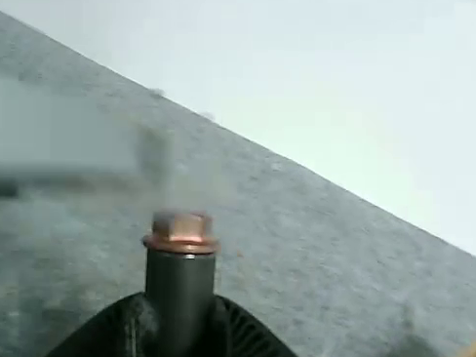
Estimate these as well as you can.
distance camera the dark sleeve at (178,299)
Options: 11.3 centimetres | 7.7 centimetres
11.3 centimetres

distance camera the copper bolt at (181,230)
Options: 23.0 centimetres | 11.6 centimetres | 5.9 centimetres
11.6 centimetres

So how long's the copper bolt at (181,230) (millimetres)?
17 millimetres

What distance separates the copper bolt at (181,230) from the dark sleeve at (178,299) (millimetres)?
18 millimetres

